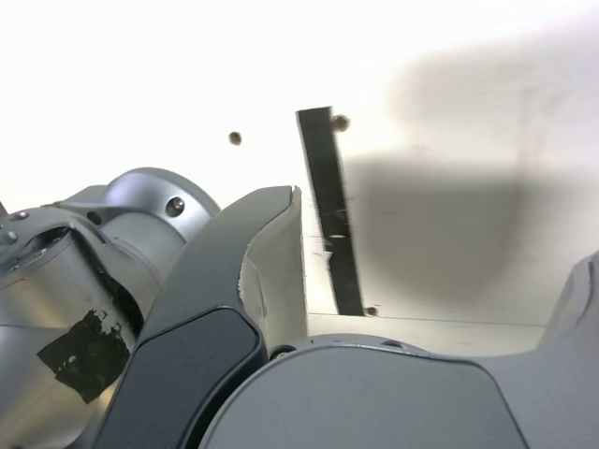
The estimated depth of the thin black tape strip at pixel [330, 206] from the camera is 22.6 cm.
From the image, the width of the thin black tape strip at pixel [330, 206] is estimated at 1.9 cm.
